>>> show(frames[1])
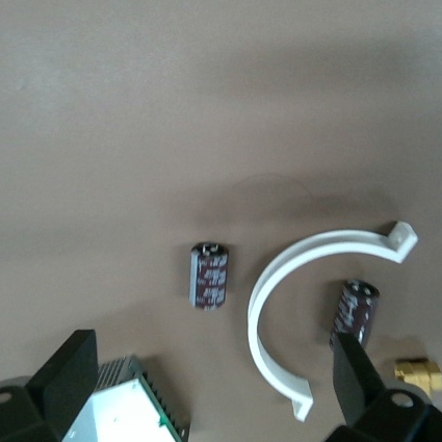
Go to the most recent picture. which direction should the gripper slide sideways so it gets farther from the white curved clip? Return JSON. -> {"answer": "left"}
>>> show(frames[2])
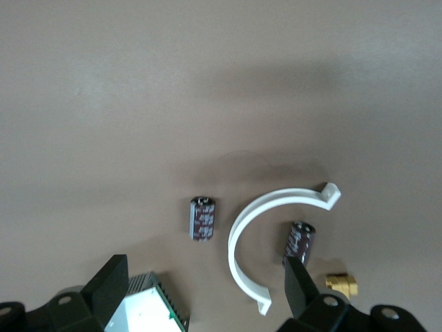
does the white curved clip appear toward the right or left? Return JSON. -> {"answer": "right"}
